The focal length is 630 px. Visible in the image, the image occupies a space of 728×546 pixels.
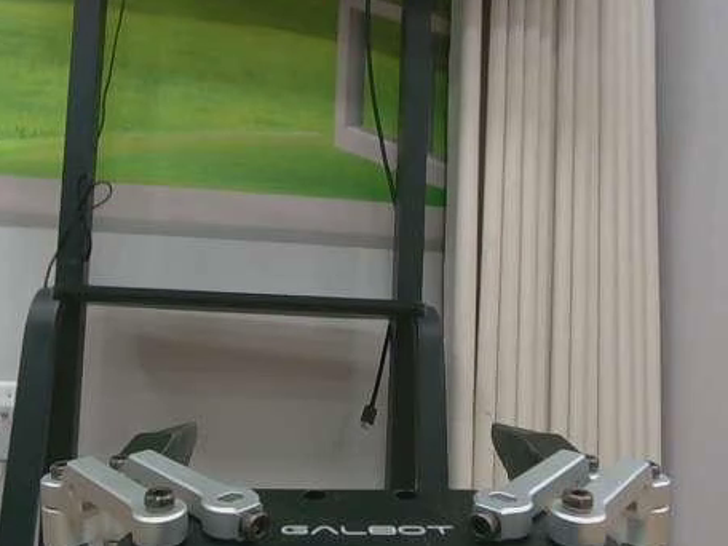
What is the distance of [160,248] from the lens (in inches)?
40.53

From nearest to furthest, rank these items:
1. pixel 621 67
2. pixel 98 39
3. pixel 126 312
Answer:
1. pixel 98 39
2. pixel 126 312
3. pixel 621 67

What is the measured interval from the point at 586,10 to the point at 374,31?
36.1 cm

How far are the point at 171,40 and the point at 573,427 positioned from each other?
0.93 meters

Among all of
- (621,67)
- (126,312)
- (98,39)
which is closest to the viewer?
(98,39)

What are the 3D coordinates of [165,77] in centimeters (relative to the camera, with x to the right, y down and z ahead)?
(-34.0, -33.3, 104.8)

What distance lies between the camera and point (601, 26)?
110.4 centimetres

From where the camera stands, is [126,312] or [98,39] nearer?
[98,39]

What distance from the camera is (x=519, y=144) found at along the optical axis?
1.04 m

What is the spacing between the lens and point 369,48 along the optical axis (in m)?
1.14

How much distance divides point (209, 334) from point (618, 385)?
0.68m

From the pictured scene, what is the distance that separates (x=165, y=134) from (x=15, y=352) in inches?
17.08

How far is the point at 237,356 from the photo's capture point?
1.05m

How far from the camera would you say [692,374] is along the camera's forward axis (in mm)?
1065

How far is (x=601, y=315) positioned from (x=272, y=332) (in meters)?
0.55

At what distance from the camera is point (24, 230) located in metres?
0.98

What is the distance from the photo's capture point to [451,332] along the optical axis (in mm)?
1027

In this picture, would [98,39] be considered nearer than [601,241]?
Yes

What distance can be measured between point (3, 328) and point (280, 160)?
1.752 feet

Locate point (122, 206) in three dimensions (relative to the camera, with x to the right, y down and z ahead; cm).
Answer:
(-40.6, -11.1, 101.8)

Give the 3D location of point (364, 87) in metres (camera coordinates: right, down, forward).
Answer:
(-0.002, -0.332, 1.131)

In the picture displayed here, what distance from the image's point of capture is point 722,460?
1.01m
